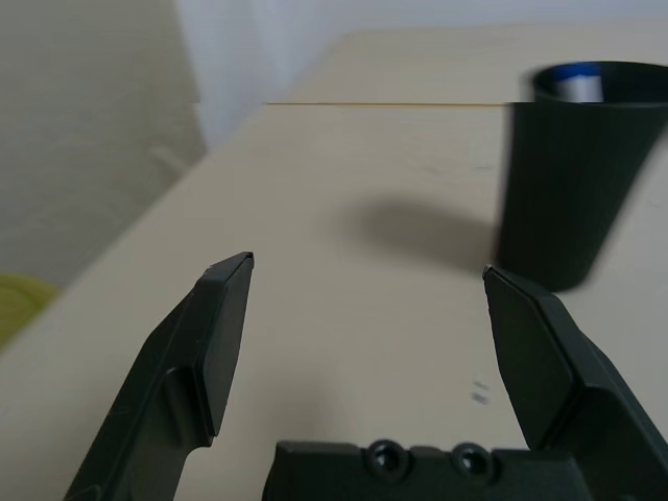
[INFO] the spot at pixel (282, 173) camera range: 40 cm
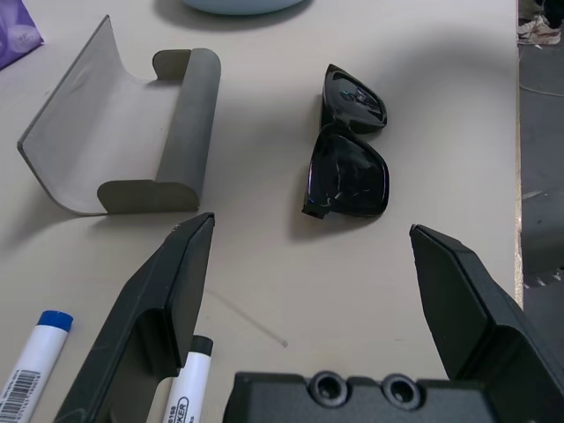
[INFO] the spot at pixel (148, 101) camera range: 29 cm
